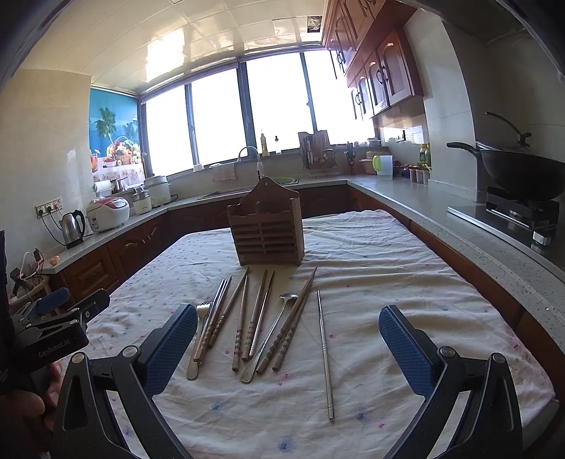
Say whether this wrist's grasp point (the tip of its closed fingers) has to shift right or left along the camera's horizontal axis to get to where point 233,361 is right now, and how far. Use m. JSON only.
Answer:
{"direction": "left", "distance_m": 0.065}

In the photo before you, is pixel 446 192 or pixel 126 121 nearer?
pixel 446 192

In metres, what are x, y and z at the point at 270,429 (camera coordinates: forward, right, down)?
(0.141, -0.015, 0.168)

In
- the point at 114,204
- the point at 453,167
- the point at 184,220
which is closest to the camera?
the point at 453,167

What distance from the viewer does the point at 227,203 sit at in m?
1.544

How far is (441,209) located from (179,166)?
97.75 inches

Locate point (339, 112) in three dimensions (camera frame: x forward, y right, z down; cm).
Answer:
(188.8, 52.9, -132.0)

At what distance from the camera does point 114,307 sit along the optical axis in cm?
35.2

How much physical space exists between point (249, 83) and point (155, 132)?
124.0 centimetres

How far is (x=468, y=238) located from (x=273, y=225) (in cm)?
39.5

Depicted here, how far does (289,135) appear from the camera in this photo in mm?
2001

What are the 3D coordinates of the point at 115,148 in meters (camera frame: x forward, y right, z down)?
(1.569, -1.774, -0.975)

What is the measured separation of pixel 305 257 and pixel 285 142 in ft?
6.071

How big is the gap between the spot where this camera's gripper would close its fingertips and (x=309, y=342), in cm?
14.9

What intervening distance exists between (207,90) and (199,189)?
1160mm

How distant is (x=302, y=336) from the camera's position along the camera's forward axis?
0.854ft

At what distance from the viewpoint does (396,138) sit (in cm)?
157.3

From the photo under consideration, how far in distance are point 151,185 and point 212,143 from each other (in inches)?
31.30

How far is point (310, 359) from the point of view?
0.222 metres

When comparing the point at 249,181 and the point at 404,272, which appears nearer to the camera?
the point at 404,272

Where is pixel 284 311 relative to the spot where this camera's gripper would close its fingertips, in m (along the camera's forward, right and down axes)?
(0.185, -0.006, 0.066)

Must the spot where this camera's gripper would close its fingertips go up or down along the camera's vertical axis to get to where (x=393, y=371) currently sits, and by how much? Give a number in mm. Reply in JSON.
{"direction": "down", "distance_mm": 97}

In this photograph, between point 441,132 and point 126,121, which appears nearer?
point 441,132

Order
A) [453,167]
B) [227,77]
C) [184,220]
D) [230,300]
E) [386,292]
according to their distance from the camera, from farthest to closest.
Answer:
[227,77] > [184,220] > [453,167] > [230,300] > [386,292]

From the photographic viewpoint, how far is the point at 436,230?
41.5 cm

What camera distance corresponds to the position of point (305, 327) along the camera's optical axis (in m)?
0.275

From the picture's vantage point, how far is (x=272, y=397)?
0.178 metres
